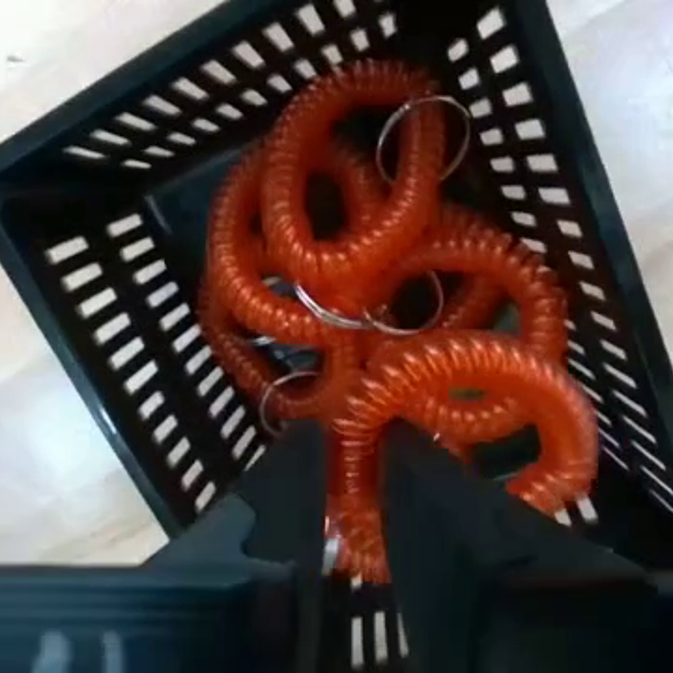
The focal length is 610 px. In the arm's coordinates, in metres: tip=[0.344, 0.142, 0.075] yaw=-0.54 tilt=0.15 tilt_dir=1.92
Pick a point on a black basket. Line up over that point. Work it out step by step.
Black basket: at (88, 193)
Where the gripper would land: (359, 448)
Error right in the image ≈ -0.067 m
Error up in the image ≈ 0.045 m
Image right, in the arm's axes = (cos(yaw), sin(yaw)) = (cos(-0.54), sin(-0.54)) = (0.858, -0.514)
Image up, in the arm's axes = (-sin(yaw), cos(yaw)) = (0.514, 0.858)
Move = error right × image right + error up × image up = -0.067 × (0.858, -0.514) + 0.045 × (0.514, 0.858) = (-0.034, 0.073) m
New position = tip + move = (0.344, 0.142) + (-0.034, 0.073) = (0.310, 0.215) m
Distance to move = √((-0.034)² + 0.073²) = 0.081 m
Lined up before the move (within 0.02 m)? 0.081 ≥ 0.02, so no
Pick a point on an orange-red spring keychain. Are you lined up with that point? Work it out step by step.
Orange-red spring keychain: at (438, 363)
Where the gripper would land: (359, 448)
Error right in the image ≈ 0.015 m
Error up in the image ≈ 0.015 m
Image right, in the arm's axes = (cos(yaw), sin(yaw)) = (cos(-0.54), sin(-0.54)) = (0.858, -0.514)
Image up, in the arm's axes = (-sin(yaw), cos(yaw)) = (0.514, 0.858)
Move = error right × image right + error up × image up = 0.015 × (0.858, -0.514) + 0.015 × (0.514, 0.858) = (0.021, 0.005) m
New position = tip + move = (0.344, 0.142) + (0.021, 0.005) = (0.365, 0.147) m
Distance to move = √(0.021² + 0.005²) = 0.022 m
Lined up (within 0.02 m)? 0.022 ≥ 0.02, so no
